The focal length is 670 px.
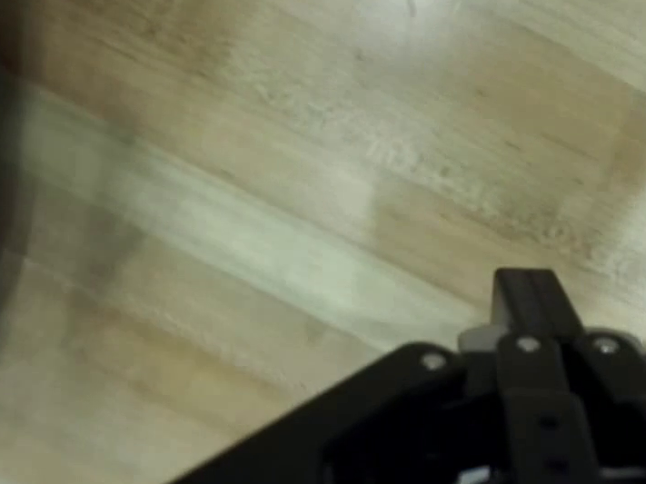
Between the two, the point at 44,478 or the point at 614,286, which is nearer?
the point at 614,286

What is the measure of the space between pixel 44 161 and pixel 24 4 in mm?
45

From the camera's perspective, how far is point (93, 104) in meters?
0.207

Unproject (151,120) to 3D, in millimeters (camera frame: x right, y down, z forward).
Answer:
(-50, -36, 206)

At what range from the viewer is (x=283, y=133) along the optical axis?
0.199 m

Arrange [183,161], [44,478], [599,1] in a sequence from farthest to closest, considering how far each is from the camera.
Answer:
[44,478], [183,161], [599,1]

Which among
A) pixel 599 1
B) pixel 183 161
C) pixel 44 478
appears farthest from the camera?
pixel 44 478

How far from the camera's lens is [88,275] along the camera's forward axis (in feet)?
0.726

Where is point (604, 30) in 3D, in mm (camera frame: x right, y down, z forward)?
(78, -59, 176)

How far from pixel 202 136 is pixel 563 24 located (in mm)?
109

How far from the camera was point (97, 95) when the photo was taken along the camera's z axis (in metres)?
0.207

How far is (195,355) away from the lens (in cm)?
22.2

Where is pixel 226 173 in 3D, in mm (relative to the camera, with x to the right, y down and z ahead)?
(-28, -20, 205)

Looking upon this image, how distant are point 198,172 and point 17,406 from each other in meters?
0.104

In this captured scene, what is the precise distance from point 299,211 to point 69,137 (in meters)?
0.072

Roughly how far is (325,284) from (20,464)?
12.6 centimetres

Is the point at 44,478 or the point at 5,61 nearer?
the point at 5,61

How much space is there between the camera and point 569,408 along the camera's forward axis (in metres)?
0.095

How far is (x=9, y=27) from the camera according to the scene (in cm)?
20.6

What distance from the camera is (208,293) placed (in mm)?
216

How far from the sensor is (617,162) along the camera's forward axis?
184 millimetres

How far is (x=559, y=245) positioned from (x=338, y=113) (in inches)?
3.01

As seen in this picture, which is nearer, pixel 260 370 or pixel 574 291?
pixel 574 291
